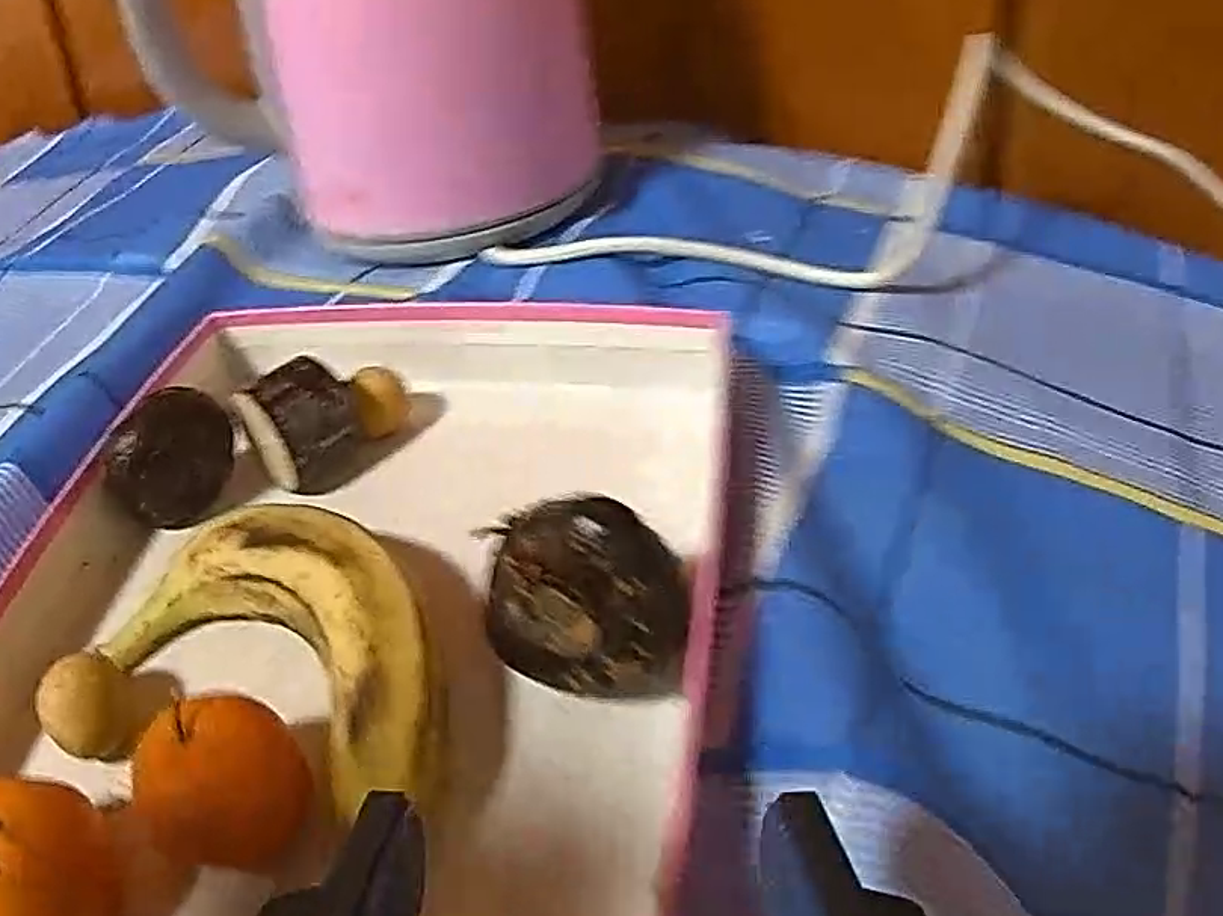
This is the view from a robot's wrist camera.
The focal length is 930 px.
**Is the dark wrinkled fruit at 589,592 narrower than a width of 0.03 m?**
No

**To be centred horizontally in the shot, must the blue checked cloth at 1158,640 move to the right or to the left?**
left

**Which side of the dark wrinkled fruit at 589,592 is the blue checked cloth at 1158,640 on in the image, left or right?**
right

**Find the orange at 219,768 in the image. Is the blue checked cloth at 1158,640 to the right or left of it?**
right

